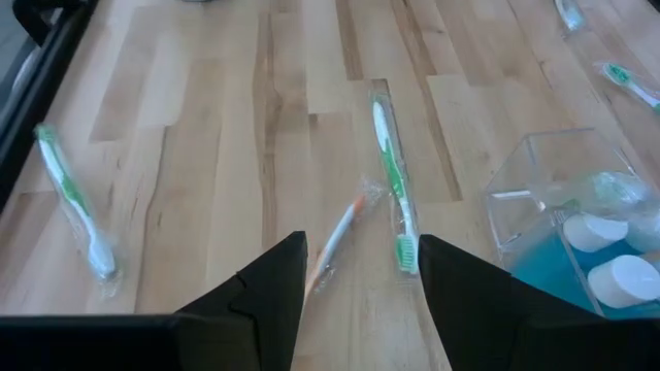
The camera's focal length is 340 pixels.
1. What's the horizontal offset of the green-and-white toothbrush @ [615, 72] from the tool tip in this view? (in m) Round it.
0.29 metres to the right
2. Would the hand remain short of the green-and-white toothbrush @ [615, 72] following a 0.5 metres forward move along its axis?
No
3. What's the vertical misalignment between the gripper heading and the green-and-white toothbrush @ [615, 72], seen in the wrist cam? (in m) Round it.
0.05 metres up
